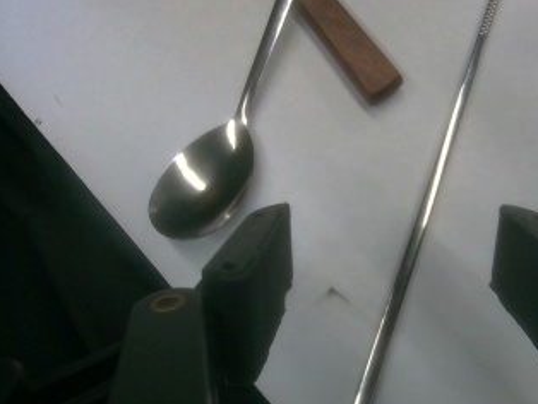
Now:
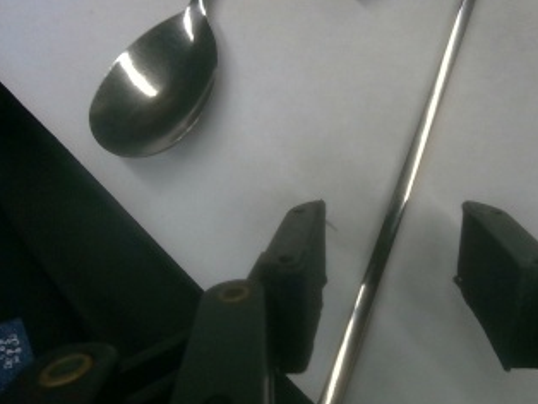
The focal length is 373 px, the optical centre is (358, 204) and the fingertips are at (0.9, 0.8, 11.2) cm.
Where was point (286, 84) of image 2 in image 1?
[309, 179]
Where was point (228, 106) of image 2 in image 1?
[261, 198]
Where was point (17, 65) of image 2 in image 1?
[93, 163]
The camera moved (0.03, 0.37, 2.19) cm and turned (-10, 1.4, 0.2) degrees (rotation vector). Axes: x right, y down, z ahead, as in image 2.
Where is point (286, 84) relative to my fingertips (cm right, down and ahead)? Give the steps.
Match in image 1: (309, 179)
Lens distortion: small
Without the rotation = (309, 179) rotated by (10, -1.4, -0.2) degrees = (298, 112)
Shift in y = 112 − 84 = 28 px
Pixels from centre = 112 − 204 = -92 px
Depth = (focal length × move down − pixels from centre × move ahead) ÷ shift = (373 × 0.37 − (-92) × 2.19) ÷ 28 = (138.01 − (-201.48)) ÷ 28 = 339.49 ÷ 28 = 12.1 cm
Right of the camera = (x − centre x) × depth ÷ focal length = (286 − 358) × 12.1 ÷ 373 = -2.3 cm
Down from the camera = (y − centre y) × depth ÷ focal length = (84 − 204) × 12.1 ÷ 373 = -3.9 cm
From the fingertips = (right, down, depth) − fingertips = (-2.3, -3.9, 12.1) − (0.9, 0.8, 11.2) = (-3.2, -4.7, 0.9) cm
Is that point where the fingertips would close? no
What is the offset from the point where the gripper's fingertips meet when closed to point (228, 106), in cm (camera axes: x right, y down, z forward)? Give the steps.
Match in image 1: (261, 198)
Lens distortion: small
Without the rotation = (261, 198) rotated by (10, -1.4, -0.2) degrees = (249, 132)
Shift in y = 132 − 106 = 26 px
Pixels from centre = 132 − 204 = -72 px
Depth = (focal length × move down − pixels from centre × move ahead) ÷ shift = (373 × 0.37 − (-72) × 2.19) ÷ 26 = (138.01 − (-157.68)) ÷ 26 = 295.69 ÷ 26 = 11.4 cm
Right of the camera = (x − centre x) × depth ÷ focal length = (228 − 358) × 11.4 ÷ 373 = -4.0 cm
Down from the camera = (y − centre y) × depth ÷ focal length = (106 − 204) × 11.4 ÷ 373 = -3.0 cm
From the fingertips = (right, down, depth) − fingertips = (-4.0, -3.0, 11.4) − (0.9, 0.8, 11.2) = (-4.9, -3.8, 0.2) cm
Is that point where the fingertips would close? no
